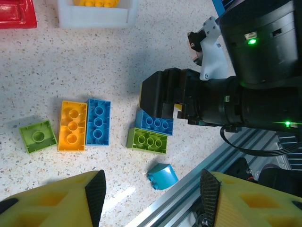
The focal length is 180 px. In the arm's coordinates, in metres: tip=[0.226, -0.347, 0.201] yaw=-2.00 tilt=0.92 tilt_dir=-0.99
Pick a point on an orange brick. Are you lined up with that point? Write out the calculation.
Orange brick: pixel (72, 125)
Going straight down, the gripper lands at: (73, 169)
Gap right in the picture ~ -0.012 m
Gap up in the picture ~ 0.054 m
Picture right, in the arm's axes = (cos(yaw), sin(yaw)) = (cos(-2.00), sin(-2.00)) = (-0.416, -0.909)
Picture up, in the arm's axes = (-sin(yaw), cos(yaw)) = (0.909, -0.416)
Move = gap right * picture right + gap up * picture up = -0.012 * (-0.416, -0.909) + 0.054 * (0.909, -0.416) = (0.054, -0.012) m
Target = tip + move = (0.226, -0.347) + (0.054, -0.012) = (0.280, -0.359) m
Length of the move = sqrt(0.054**2 + (-0.012)**2) = 0.055 m
Lined up (within 0.02 m)? 0.055 >= 0.02, so no
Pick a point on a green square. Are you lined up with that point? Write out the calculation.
Green square: pixel (37, 136)
Going straight down, the gripper lands at: (73, 169)
Gap right in the picture ~ -0.048 m
Gap up in the picture ~ 0.037 m
Picture right, in the arm's axes = (cos(yaw), sin(yaw)) = (cos(-2.00), sin(-2.00)) = (-0.416, -0.909)
Picture up, in the arm's axes = (-sin(yaw), cos(yaw)) = (0.909, -0.416)
Move = gap right * picture right + gap up * picture up = -0.048 * (-0.416, -0.909) + 0.037 * (0.909, -0.416) = (0.054, 0.028) m
Target = tip + move = (0.226, -0.347) + (0.054, 0.028) = (0.280, -0.319) m
Length of the move = sqrt(0.054**2 + 0.028**2) = 0.061 m
Lined up (within 0.02 m)? 0.061 >= 0.02, so no
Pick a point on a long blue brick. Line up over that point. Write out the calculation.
Long blue brick: pixel (98, 122)
Going straight down, the gripper lands at: (73, 169)
Gap right in the picture ~ 0.022 m
Gap up in the picture ~ 0.063 m
Picture right, in the arm's axes = (cos(yaw), sin(yaw)) = (cos(-2.00), sin(-2.00)) = (-0.416, -0.909)
Picture up, in the arm's axes = (-sin(yaw), cos(yaw)) = (0.909, -0.416)
Move = gap right * picture right + gap up * picture up = 0.022 * (-0.416, -0.909) + 0.063 * (0.909, -0.416) = (0.048, -0.046) m
Target = tip + move = (0.226, -0.347) + (0.048, -0.046) = (0.274, -0.393) m
Length of the move = sqrt(0.048**2 + (-0.046)**2) = 0.066 m
Lined up to begin with (within 0.02 m)? 0.066 >= 0.02, so no
